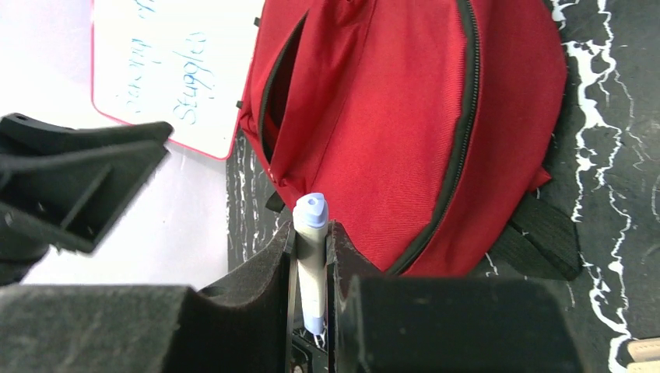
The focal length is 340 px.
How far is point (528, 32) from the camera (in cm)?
21.1
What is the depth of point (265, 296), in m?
0.067
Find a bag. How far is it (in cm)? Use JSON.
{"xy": [399, 105], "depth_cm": 26.4}
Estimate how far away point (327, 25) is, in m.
0.291
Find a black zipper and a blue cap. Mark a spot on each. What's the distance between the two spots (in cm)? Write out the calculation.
Black zipper: at (411, 254), depth ≈ 22.2 cm
Blue cap: at (310, 209), depth ≈ 12.8 cm
Difference across the image ≈ 7.0 cm
Depth difference = 22.2 - 12.8 = 9.4 cm
Distance = √(difference across the image² + depth difference²) = √(7.0² + 9.4²) = 11.7 cm
